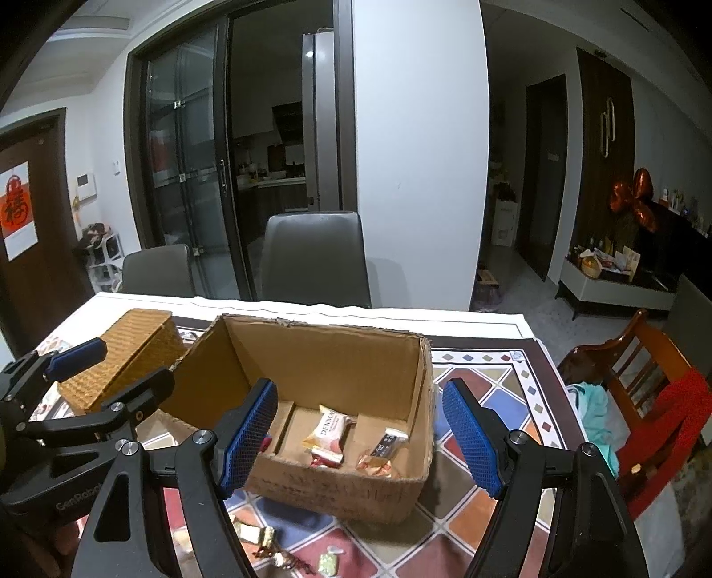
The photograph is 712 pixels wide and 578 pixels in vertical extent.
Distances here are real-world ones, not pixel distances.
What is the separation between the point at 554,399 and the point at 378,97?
1222 mm

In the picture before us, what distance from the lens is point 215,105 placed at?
1037 millimetres

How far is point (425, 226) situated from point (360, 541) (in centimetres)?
122.8

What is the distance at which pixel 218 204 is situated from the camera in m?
1.41

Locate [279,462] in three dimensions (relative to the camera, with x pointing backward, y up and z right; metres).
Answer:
(-0.149, -0.099, -0.051)

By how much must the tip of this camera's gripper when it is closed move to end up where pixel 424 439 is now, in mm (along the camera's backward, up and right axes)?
(-40, -55, 43)

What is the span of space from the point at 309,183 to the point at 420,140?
0.69 m

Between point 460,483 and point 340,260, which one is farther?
point 340,260

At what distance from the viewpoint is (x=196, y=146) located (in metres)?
1.21

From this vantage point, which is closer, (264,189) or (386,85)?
(386,85)

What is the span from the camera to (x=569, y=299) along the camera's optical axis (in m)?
1.86

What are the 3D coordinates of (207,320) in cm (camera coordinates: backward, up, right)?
(-56.1, -3.2, -35.1)

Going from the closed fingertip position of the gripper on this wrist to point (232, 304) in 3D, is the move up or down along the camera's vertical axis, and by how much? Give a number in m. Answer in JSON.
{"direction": "up", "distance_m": 0.040}

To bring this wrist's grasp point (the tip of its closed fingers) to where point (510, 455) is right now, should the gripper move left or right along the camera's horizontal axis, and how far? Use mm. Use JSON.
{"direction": "right", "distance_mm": 46}

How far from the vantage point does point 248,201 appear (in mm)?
3065

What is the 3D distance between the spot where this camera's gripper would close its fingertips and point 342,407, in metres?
0.23

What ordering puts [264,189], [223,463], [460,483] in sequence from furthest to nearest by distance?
[264,189], [460,483], [223,463]

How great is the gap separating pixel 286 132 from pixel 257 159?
58.3cm

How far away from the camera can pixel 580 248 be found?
1.65 metres

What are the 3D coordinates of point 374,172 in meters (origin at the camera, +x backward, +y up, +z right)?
(-1.116, 0.595, 0.066)

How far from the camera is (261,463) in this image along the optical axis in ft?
0.52

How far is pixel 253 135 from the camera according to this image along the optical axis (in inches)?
117.12

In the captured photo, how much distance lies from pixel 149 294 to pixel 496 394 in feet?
3.35

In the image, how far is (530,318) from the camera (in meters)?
1.79

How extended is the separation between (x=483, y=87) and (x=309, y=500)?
4.641 feet

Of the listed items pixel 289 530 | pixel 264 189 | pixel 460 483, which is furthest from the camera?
pixel 264 189
